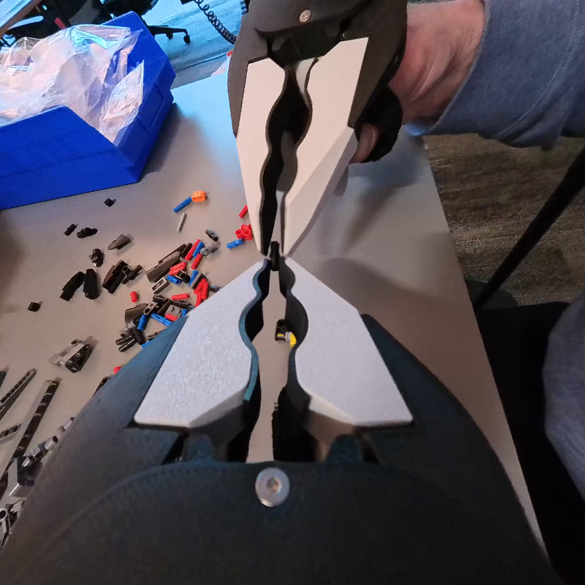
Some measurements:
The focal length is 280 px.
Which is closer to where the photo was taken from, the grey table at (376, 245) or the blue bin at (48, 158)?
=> grey table
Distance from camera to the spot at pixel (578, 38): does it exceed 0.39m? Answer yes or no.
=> no
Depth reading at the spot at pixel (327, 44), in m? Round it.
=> 0.14
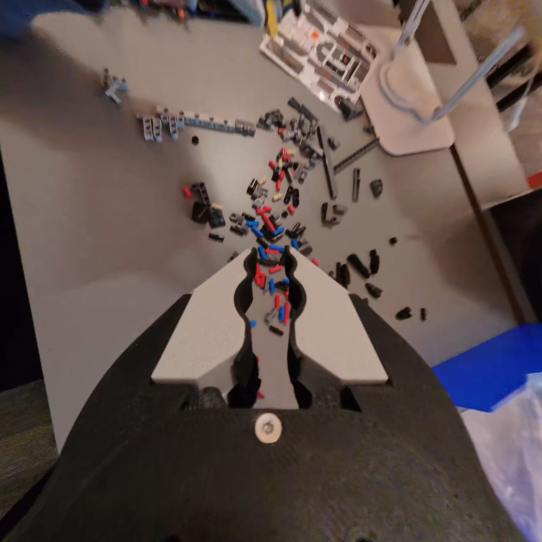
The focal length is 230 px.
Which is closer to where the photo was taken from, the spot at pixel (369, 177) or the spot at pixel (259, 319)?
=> spot at pixel (259, 319)
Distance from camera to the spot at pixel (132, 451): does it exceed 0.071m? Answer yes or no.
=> no
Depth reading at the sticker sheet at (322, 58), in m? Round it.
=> 0.33
